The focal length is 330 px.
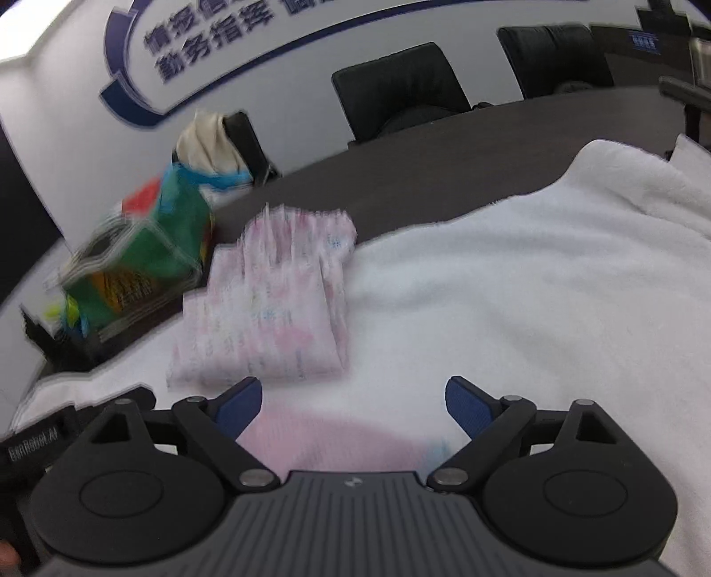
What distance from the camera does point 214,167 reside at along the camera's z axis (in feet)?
4.417

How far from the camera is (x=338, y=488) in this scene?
0.055m

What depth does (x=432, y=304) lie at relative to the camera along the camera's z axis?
237 mm

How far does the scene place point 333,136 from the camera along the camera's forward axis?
2046 millimetres

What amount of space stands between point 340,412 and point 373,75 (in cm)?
128.2

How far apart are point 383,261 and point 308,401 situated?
138mm

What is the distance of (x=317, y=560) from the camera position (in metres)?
0.038

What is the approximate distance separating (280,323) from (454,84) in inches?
47.91

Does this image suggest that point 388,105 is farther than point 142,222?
Yes

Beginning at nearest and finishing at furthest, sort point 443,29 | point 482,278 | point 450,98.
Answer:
point 482,278, point 450,98, point 443,29

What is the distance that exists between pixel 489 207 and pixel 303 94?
6.779ft

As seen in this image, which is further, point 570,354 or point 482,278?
point 482,278

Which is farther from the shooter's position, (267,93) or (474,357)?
(267,93)

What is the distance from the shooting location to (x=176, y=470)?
0.054 meters

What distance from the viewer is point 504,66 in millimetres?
1703

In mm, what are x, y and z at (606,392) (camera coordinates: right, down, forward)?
(140, 49, 139)

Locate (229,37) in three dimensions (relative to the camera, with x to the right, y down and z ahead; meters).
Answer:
(-0.799, -1.728, 1.540)

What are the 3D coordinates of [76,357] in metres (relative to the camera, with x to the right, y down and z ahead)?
(-0.517, 0.101, 0.457)

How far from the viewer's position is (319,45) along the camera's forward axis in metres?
1.641

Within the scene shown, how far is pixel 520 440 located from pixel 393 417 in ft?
0.394

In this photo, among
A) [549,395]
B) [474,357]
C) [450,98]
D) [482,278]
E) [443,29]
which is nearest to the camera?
[549,395]

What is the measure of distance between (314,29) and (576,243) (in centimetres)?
220.3

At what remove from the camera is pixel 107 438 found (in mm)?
65
